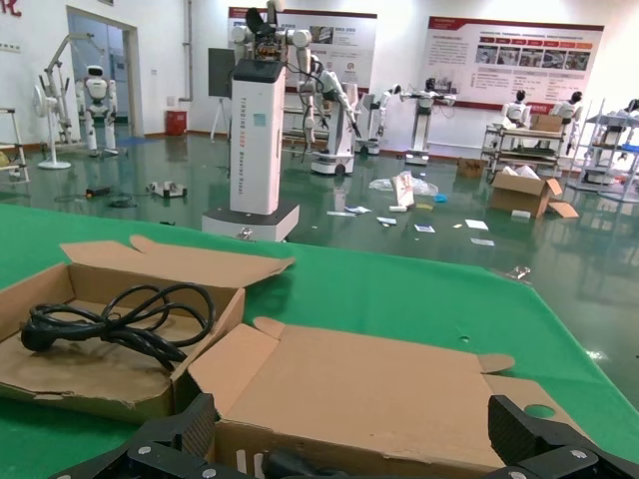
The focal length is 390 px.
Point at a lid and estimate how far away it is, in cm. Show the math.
Pixel: (170, 261)
Edge pixels: (61, 244), (274, 275)
Span in pixels = √((274 − 61)² + (275 − 244)²) = 215 px
True span ≈ 31.2 cm
Depth = focal length × true span ÷ span in pixels = 390 × 31.2 ÷ 215 = 56.6 cm
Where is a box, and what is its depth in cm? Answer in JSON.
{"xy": [94, 376], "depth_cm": 39.1}
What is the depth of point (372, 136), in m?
7.090
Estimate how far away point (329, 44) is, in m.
6.925
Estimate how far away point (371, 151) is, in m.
7.176
